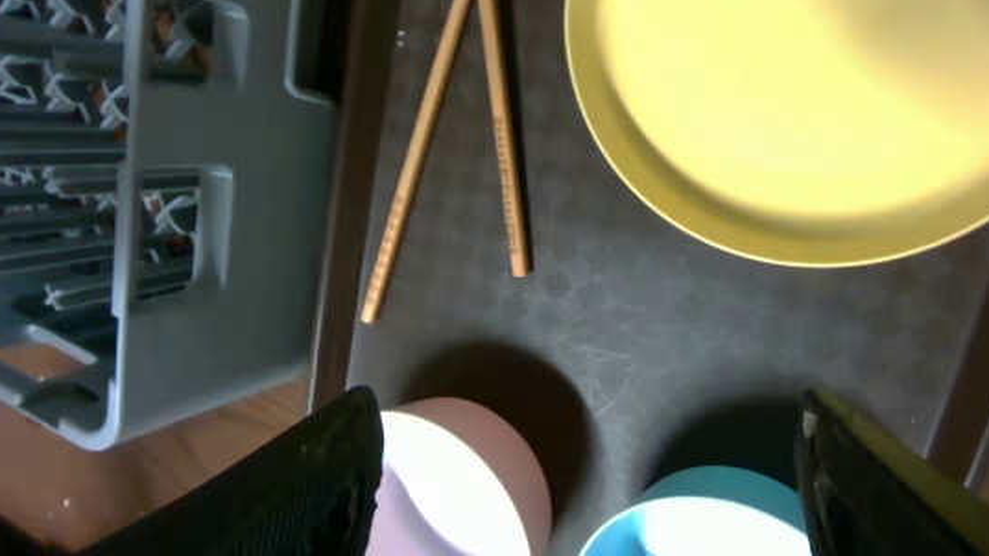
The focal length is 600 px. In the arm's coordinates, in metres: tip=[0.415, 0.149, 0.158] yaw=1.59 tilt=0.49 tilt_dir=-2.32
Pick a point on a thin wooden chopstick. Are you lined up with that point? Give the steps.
Thin wooden chopstick: pixel (462, 2)
Spot straight below the gripper: (724, 270)
Offset right in the picture ≈ -0.119 m
Offset up in the picture ≈ 0.116 m
Picture right, in the arm's axes = (cos(yaw), sin(yaw)) = (cos(1.59), sin(1.59)) = (-0.019, 1.000)
Picture up, in the arm's axes = (-sin(yaw), cos(yaw)) = (-1.000, -0.019)
Move = offset right × picture right + offset up × picture up = -0.119 × (-0.019, 1.000) + 0.116 × (-1.000, -0.019) = (-0.114, -0.121) m
Goal = tip + move = (0.415, 0.149) + (-0.114, -0.121) = (0.301, 0.028) m
Distance to move = √((-0.114)² + (-0.121)²) = 0.166 m
Lined up (within 0.02 m)? 0.166 ≥ 0.02, so no
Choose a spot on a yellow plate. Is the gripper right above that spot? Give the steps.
Yellow plate: pixel (851, 54)
Spot straight below the gripper: (724, 270)
Offset right in the picture ≈ 0.045 m
Offset up in the picture ≈ 0.084 m
Picture right, in the arm's axes = (cos(yaw), sin(yaw)) = (cos(1.59), sin(1.59)) = (-0.019, 1.000)
Picture up, in the arm's axes = (-sin(yaw), cos(yaw)) = (-1.000, -0.019)
Move = offset right × picture right + offset up × picture up = 0.045 × (-0.019, 1.000) + 0.084 × (-1.000, -0.019) = (-0.085, 0.043) m
Goal = tip + move = (0.415, 0.149) + (-0.085, 0.043) = (0.330, 0.192) m
Distance to move = √((-0.085)² + 0.043²) = 0.095 m
Lined up (within 0.02 m)? 0.095 ≥ 0.02, so no
